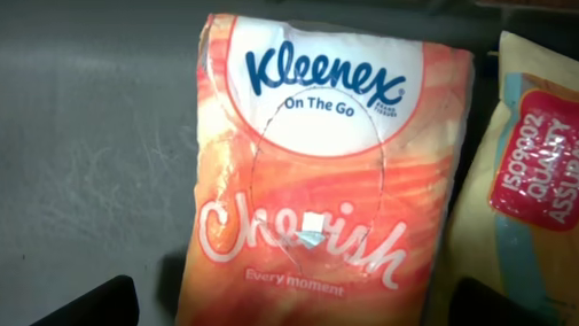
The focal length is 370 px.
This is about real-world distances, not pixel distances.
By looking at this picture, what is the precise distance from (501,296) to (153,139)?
9.2 centimetres

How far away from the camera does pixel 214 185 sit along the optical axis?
0.086m

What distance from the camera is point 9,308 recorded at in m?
0.106

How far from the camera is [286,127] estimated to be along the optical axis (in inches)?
3.32

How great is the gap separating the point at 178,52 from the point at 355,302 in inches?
3.07

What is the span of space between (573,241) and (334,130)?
0.061m

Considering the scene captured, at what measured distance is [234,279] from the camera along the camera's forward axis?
0.086 meters

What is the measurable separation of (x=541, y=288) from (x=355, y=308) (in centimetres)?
4.4

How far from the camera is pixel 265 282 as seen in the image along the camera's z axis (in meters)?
0.085

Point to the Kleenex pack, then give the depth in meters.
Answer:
(312, 178), 0.084 meters

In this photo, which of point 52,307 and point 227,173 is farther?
point 52,307

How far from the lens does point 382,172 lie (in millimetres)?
83

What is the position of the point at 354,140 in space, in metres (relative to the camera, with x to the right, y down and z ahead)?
(0.015, -0.005, 0.084)

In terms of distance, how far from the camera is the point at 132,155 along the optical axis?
0.101 metres

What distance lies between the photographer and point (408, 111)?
8.4cm

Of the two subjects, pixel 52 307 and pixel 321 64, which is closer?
pixel 321 64

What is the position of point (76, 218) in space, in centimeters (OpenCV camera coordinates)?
(-5.9, 1.6, 10.3)
